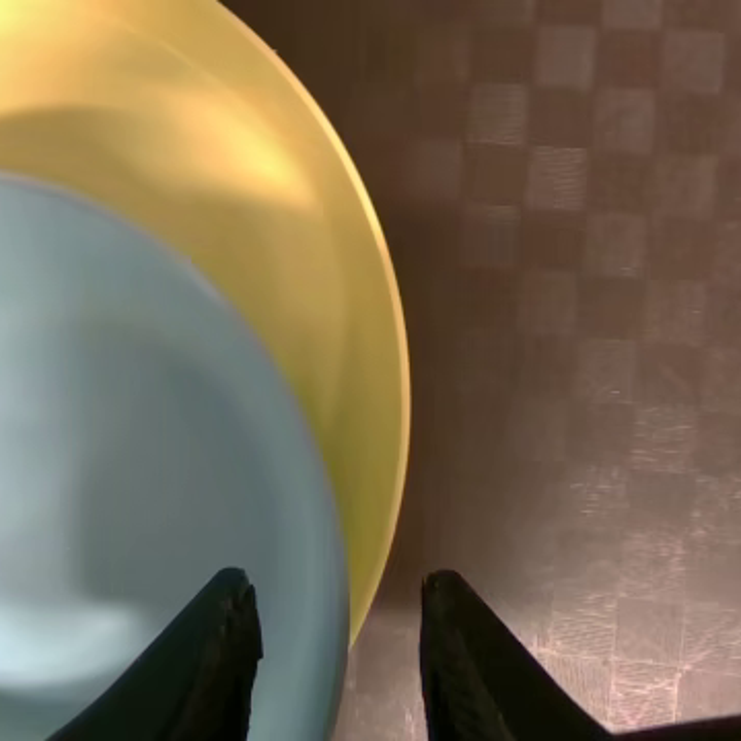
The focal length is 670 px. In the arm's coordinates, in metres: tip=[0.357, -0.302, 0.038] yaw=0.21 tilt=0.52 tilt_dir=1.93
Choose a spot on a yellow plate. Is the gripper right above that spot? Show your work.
Yellow plate: at (124, 99)
Spot straight below the gripper: (327, 590)
Error right in the picture ≈ -0.040 m
Error up in the picture ≈ 0.086 m
Picture right, in the arm's axes = (cos(yaw), sin(yaw)) = (cos(0.21), sin(0.21)) = (0.978, 0.208)
Picture up, in the arm's axes = (-sin(yaw), cos(yaw)) = (-0.208, 0.978)
Move = error right × picture right + error up × picture up = -0.040 × (0.978, 0.208) + 0.086 × (-0.208, 0.978) = (-0.057, 0.076) m
Goal = tip + move = (0.357, -0.302) + (-0.057, 0.076) = (0.300, -0.226) m
Length of the move = √((-0.057)² + 0.076²) = 0.095 m
Lined up (within 0.02 m)? 0.095 ≥ 0.02, so no
